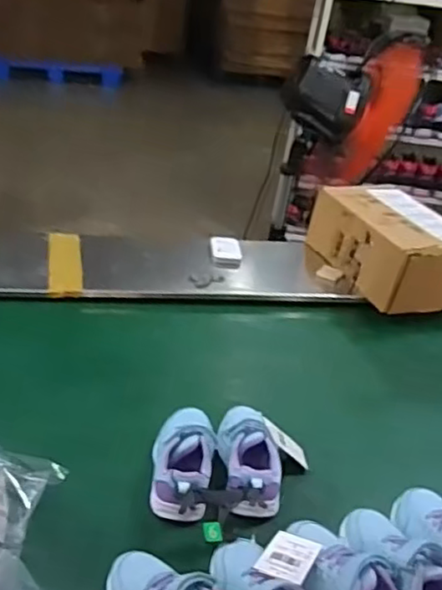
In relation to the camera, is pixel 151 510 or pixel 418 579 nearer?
pixel 418 579

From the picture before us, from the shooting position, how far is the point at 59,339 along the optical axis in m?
1.069

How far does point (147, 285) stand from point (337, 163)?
33.28 inches

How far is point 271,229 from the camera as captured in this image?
1.839 metres

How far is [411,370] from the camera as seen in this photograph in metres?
1.133

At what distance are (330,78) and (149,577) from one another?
1.409 m

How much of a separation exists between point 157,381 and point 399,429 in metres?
0.438

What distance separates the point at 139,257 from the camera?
3.967 ft

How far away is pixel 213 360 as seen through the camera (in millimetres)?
1150

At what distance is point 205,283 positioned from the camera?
118.1cm

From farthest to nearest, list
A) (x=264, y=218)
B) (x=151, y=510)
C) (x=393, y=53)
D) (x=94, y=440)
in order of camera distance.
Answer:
(x=264, y=218), (x=393, y=53), (x=94, y=440), (x=151, y=510)

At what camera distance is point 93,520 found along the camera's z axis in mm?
662

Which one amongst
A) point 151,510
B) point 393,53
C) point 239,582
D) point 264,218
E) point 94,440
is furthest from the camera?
point 264,218

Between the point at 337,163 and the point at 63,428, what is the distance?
1109 mm

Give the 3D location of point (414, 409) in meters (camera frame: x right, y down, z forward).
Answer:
(0.335, 0.204, 1.109)

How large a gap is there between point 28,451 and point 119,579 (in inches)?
20.57

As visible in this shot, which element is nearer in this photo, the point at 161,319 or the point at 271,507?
the point at 271,507

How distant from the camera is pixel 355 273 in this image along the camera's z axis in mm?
1243

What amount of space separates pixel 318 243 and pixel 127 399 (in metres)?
0.512

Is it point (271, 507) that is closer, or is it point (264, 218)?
point (271, 507)

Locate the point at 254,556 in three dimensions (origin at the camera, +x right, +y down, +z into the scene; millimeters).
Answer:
(35, 264, 604)

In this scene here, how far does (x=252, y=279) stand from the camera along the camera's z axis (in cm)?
122.6

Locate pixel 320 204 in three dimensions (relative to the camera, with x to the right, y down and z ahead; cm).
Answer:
(19.1, -16.6, 132.1)
